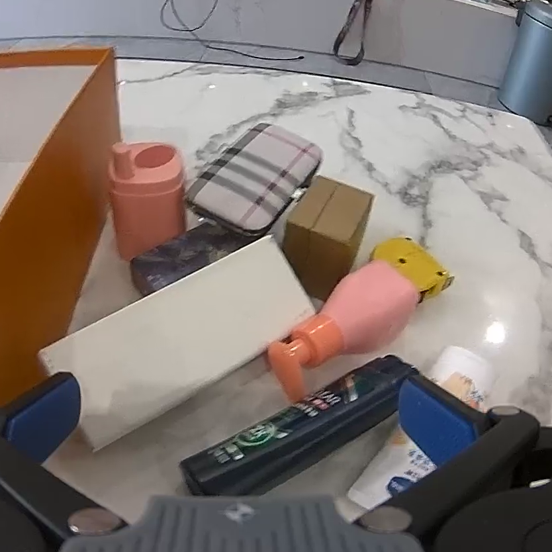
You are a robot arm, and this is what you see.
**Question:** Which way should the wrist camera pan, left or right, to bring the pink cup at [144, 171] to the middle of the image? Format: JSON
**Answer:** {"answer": "left"}

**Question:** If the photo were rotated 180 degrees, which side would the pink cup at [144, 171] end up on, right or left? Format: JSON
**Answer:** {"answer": "right"}

